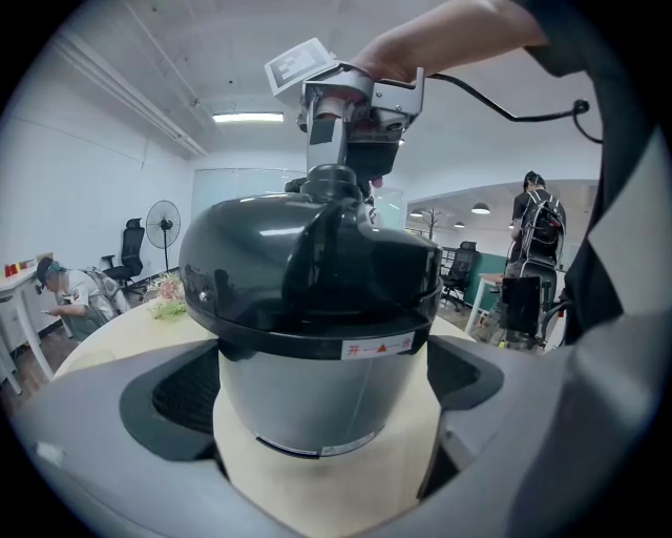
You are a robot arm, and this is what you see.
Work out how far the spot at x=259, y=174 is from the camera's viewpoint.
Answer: ~3197 mm
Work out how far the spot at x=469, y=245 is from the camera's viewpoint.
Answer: ~2382 mm
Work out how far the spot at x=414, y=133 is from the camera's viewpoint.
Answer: ~3004 mm
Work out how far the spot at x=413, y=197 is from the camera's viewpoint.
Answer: ~4058 mm
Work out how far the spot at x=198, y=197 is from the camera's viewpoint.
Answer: ~2933 mm
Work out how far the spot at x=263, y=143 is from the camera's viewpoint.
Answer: ~3037 mm
